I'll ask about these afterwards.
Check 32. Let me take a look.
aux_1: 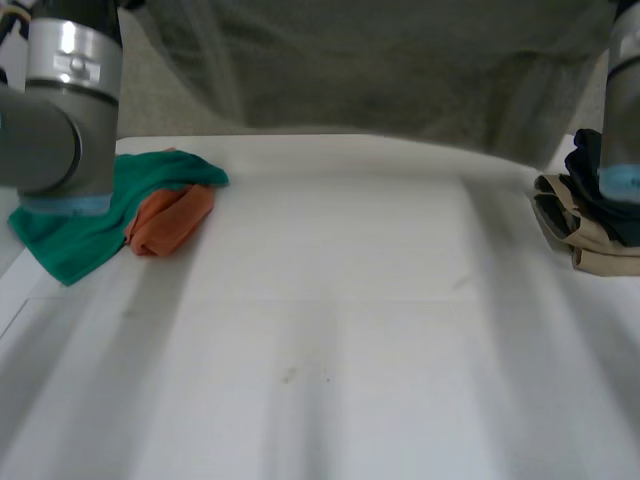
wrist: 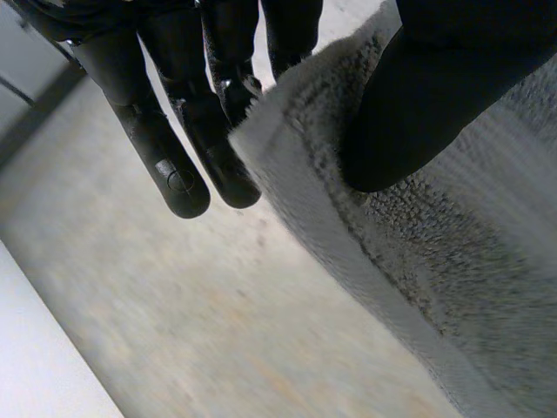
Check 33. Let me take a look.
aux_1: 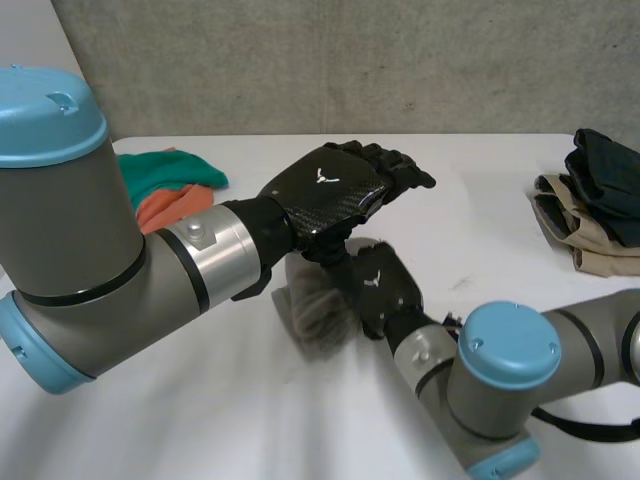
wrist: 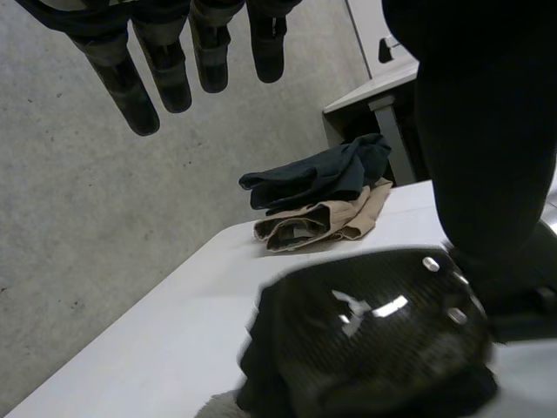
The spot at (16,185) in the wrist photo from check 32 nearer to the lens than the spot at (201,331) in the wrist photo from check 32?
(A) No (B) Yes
A
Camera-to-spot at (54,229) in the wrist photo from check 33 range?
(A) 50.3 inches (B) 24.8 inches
B
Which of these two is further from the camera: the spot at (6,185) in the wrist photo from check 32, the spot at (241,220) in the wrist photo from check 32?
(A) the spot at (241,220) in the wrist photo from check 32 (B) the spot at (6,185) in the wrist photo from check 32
B
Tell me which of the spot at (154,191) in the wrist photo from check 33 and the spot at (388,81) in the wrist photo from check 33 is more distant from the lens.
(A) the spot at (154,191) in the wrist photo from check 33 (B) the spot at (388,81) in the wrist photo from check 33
B
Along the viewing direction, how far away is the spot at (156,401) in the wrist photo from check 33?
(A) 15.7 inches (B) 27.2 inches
A
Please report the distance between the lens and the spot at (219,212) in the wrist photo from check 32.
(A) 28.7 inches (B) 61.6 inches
A
